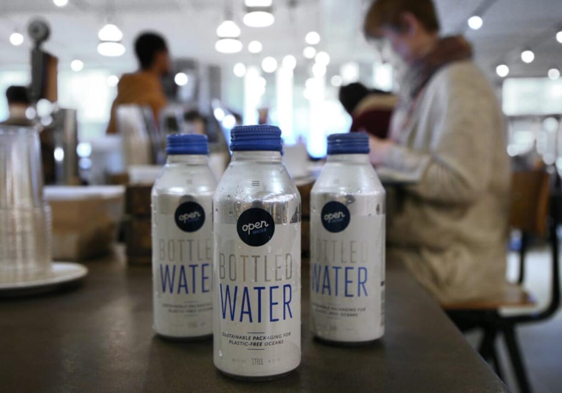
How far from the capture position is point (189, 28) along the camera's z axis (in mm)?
8188

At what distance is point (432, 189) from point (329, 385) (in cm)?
109

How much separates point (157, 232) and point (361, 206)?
25 cm

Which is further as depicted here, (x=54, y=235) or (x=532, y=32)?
(x=532, y=32)

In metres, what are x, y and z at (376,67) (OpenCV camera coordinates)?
(1.81, -2.46, 9.98)

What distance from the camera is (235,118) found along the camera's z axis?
217 cm

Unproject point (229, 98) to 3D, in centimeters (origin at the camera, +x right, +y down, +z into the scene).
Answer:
(-106, -202, 1084)

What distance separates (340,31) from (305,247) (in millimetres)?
7658

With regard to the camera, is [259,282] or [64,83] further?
[64,83]

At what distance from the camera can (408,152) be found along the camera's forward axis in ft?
5.11

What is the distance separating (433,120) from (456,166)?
22cm

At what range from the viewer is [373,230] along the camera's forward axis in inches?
24.1

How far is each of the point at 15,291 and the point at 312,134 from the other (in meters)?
9.13

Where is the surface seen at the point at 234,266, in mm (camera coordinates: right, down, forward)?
(-45, 68, 507)

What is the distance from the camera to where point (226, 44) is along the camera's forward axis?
5570 mm

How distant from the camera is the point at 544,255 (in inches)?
235

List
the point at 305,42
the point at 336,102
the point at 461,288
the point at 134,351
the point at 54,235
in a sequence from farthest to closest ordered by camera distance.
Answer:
the point at 336,102 → the point at 305,42 → the point at 461,288 → the point at 54,235 → the point at 134,351

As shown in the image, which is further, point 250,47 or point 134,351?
point 250,47

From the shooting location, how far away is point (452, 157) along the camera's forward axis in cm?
146

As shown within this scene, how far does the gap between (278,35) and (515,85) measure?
157 inches

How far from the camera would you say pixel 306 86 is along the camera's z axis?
10.7 m

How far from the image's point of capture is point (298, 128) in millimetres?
10633

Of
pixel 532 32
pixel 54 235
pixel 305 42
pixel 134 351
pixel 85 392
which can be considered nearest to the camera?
pixel 85 392
